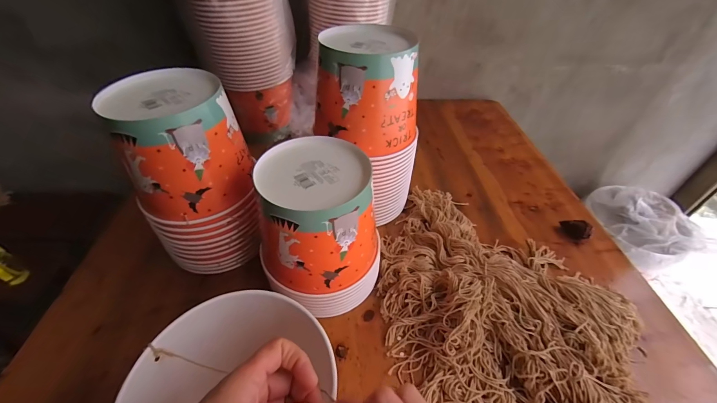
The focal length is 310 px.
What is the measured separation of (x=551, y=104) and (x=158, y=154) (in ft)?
3.32

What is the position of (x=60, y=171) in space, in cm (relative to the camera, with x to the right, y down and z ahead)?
(-116.4, -11.7, 119.7)

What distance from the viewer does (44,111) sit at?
103.6 centimetres

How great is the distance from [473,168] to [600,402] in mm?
433

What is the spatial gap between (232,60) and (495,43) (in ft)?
2.15

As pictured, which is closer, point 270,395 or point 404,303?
point 270,395

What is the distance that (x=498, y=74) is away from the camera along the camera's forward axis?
851mm

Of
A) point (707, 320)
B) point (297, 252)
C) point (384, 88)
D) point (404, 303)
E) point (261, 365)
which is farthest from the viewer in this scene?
point (707, 320)

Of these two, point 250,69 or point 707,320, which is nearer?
point 250,69

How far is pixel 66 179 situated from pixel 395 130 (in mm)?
1467

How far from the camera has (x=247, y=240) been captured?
1.481 ft

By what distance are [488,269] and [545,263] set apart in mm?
124

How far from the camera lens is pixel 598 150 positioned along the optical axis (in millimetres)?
1049

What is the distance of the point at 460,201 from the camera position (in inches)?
22.79

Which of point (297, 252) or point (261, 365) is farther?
point (297, 252)

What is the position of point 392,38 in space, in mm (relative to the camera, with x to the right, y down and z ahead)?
(46, -220, 412)

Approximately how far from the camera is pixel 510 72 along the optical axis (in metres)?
0.85

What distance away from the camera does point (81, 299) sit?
1.421 feet

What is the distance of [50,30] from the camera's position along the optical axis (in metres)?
0.83

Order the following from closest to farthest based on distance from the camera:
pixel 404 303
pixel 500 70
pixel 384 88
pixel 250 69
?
pixel 384 88 < pixel 404 303 < pixel 250 69 < pixel 500 70

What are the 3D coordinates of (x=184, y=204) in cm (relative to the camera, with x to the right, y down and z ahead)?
(-20.9, 0.4, 36.8)

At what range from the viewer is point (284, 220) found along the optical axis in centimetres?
31.1

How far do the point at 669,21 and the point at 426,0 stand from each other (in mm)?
640
